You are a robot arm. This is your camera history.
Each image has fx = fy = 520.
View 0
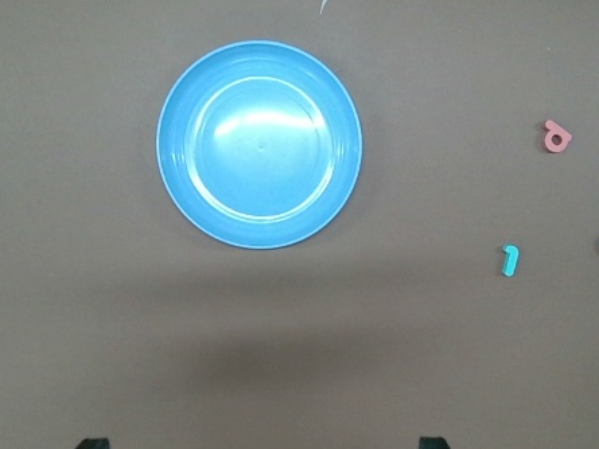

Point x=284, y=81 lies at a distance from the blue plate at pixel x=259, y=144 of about 3 inches.
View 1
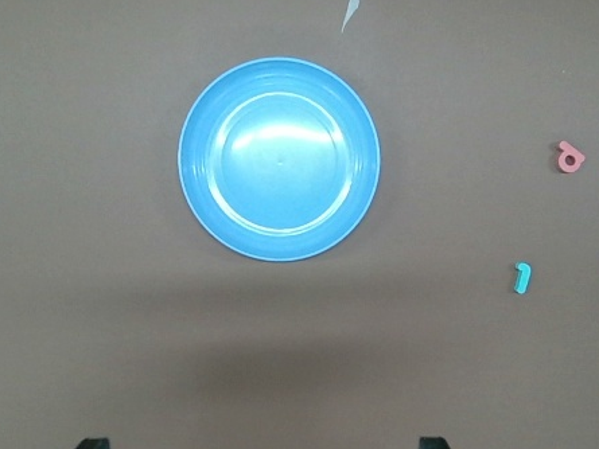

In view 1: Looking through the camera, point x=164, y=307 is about 21 inches away.
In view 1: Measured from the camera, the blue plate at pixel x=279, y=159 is 21 inches away.
